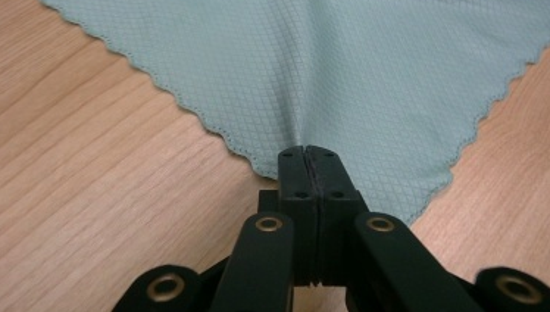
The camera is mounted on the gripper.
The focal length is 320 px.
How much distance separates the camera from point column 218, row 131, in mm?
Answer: About 124 mm
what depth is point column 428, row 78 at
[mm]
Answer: About 139 mm
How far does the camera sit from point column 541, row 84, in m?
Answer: About 0.141 m
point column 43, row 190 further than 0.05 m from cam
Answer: Yes
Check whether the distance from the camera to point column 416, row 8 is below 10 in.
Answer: Yes
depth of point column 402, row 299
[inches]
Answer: About 2.0 in
